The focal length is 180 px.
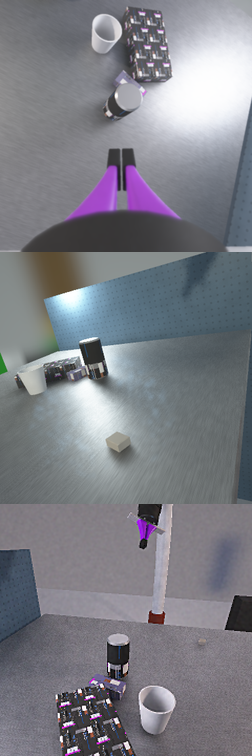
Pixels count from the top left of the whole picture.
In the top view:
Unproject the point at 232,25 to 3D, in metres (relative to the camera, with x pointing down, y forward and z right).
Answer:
(-0.404, 0.756, 0.428)

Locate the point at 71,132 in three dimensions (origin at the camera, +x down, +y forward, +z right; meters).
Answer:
(0.017, 0.469, -0.142)

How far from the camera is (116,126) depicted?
51.5 centimetres

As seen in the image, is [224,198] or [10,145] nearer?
[10,145]

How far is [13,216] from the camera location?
397 millimetres

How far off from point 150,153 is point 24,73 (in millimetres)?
398

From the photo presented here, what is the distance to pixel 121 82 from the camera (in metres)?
0.513

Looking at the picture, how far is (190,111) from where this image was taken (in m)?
0.613

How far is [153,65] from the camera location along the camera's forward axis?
0.535 m

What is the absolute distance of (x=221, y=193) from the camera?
60.4 centimetres

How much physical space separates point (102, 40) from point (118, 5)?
0.213 meters

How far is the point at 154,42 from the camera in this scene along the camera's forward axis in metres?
0.549

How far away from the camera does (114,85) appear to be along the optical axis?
53.3cm

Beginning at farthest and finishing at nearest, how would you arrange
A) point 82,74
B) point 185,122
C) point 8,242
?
point 185,122 > point 82,74 > point 8,242

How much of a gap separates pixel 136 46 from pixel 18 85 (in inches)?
13.11

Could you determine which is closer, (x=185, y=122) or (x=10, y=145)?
(x=10, y=145)

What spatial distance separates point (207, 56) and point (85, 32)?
441 millimetres
